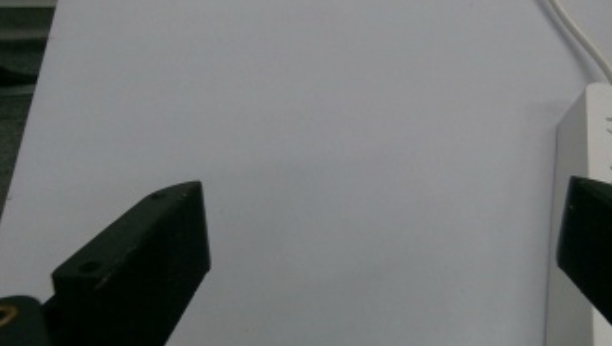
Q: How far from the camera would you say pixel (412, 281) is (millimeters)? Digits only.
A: 168
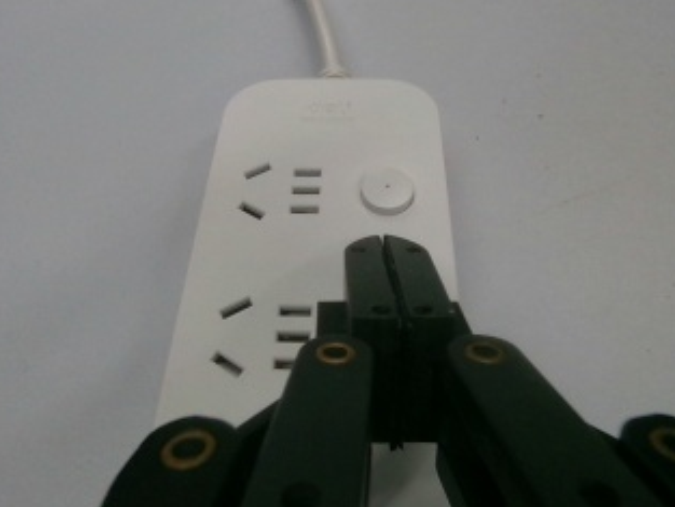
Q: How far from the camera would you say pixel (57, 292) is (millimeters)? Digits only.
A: 151
